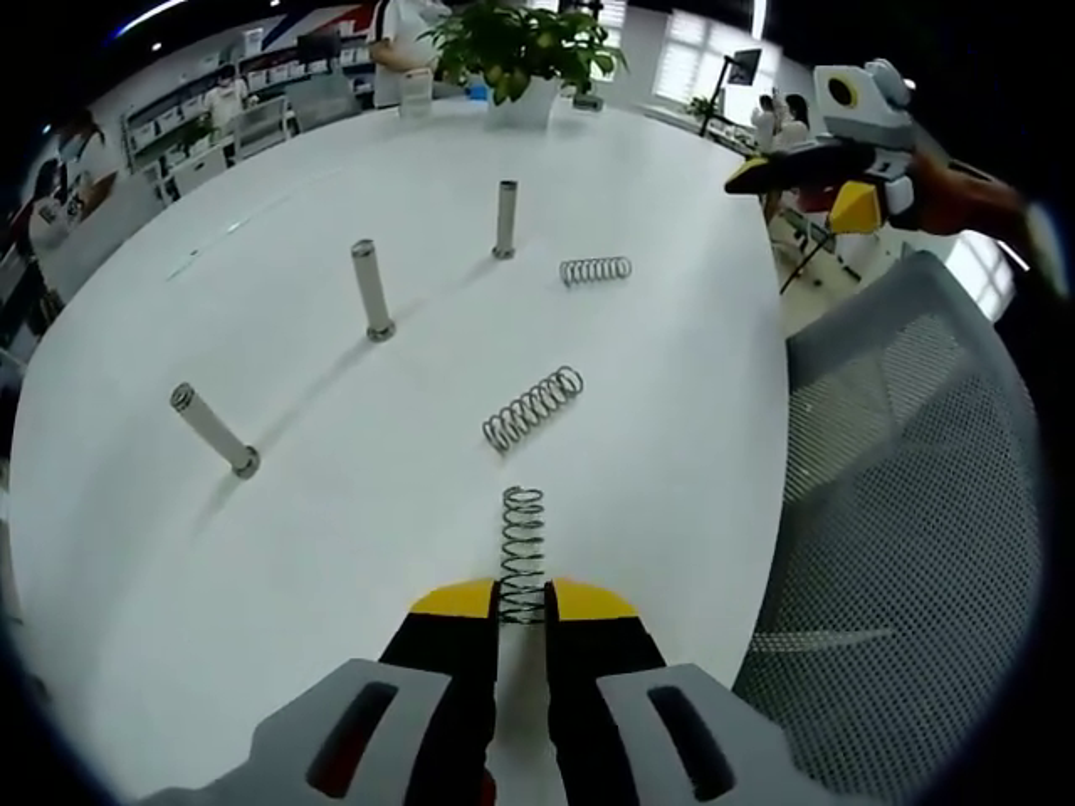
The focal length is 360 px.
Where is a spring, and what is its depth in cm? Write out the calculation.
Location: (523, 534)
Edges: (501, 555), (543, 555)
Size in pixels = 543 - 501 = 42 px
True size ≈ 1.6 cm
Depth = focal length · true size / size in pixels = 360 · 1.6 / 42 = 13.7 cm
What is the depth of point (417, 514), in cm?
13.3
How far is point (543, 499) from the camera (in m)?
0.143
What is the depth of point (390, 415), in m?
0.157
